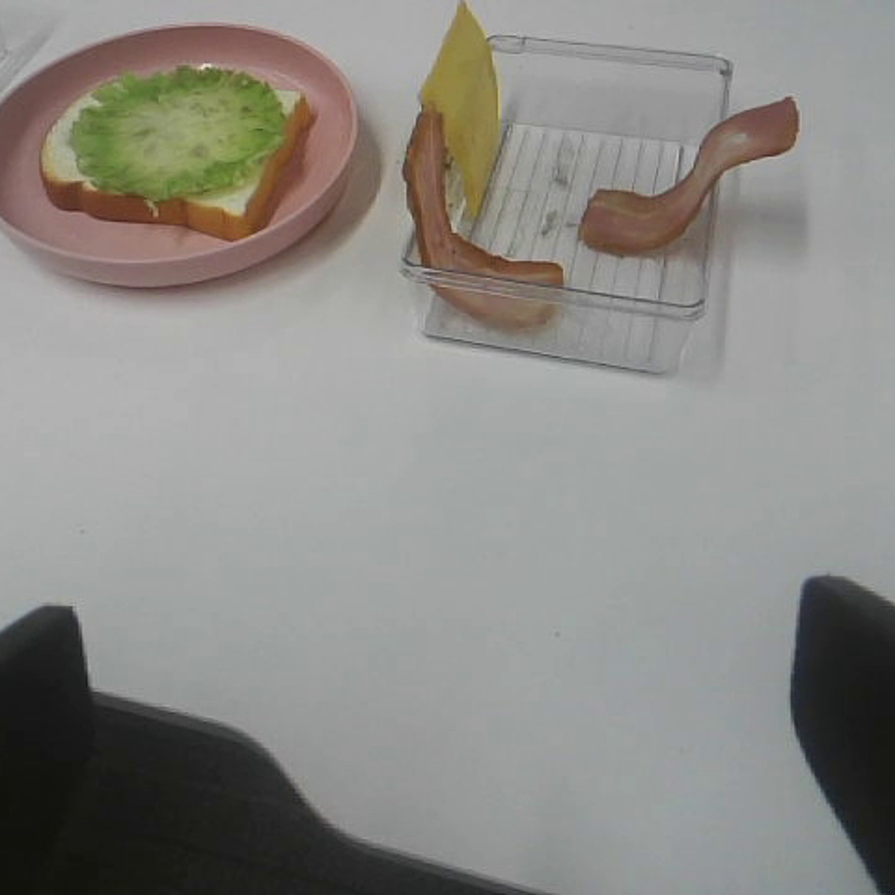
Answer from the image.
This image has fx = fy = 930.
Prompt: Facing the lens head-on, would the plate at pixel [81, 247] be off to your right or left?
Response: right

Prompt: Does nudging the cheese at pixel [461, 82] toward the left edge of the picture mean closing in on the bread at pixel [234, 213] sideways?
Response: yes

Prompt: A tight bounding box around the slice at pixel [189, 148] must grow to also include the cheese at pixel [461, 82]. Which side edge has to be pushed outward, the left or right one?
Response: right

